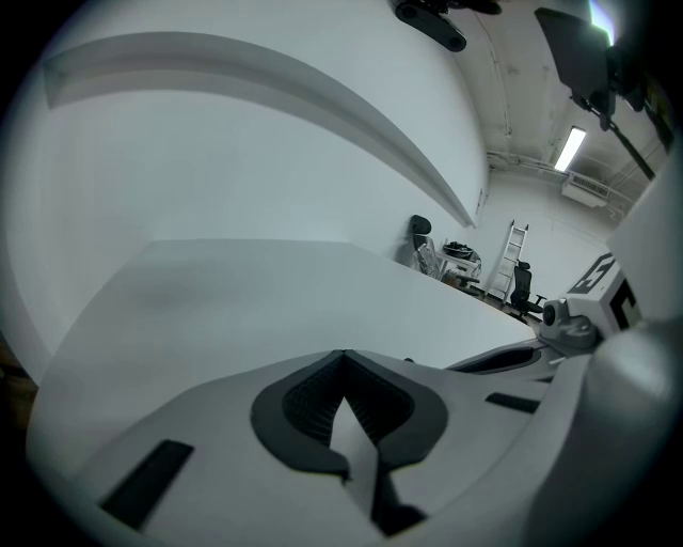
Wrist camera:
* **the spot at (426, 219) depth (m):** 1.424
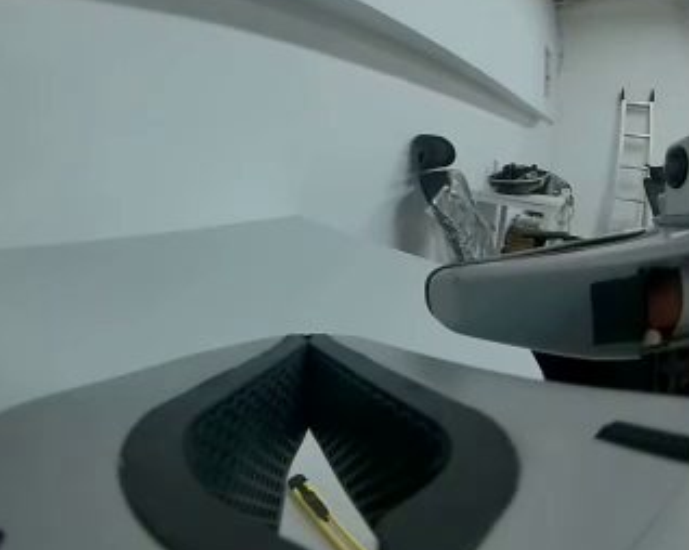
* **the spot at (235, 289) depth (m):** 0.575
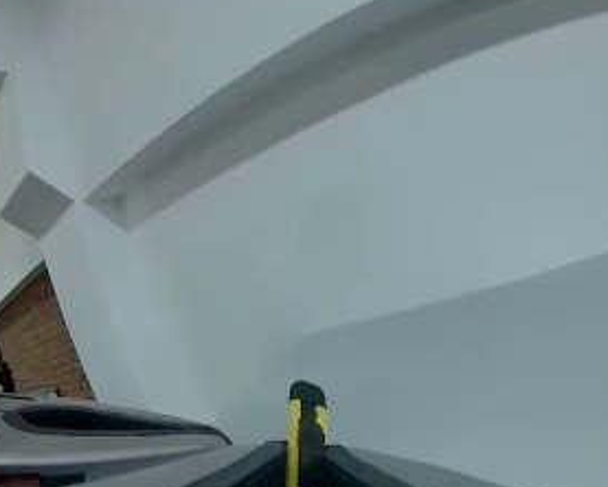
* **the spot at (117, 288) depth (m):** 1.136
